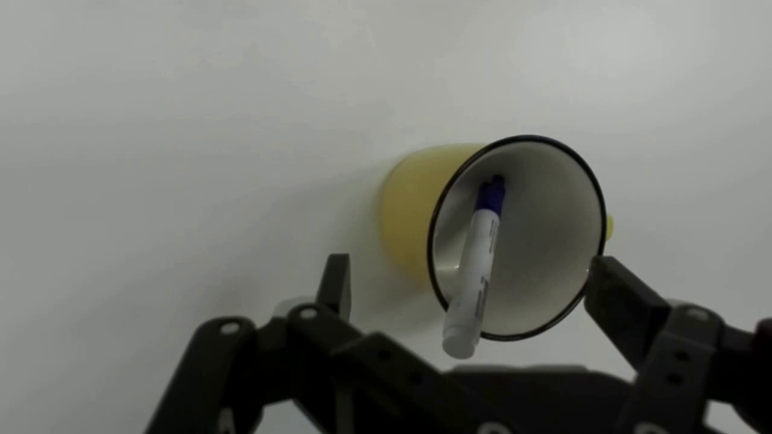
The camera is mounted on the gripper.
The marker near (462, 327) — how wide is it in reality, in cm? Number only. 1.4
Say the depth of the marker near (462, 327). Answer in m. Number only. 0.173
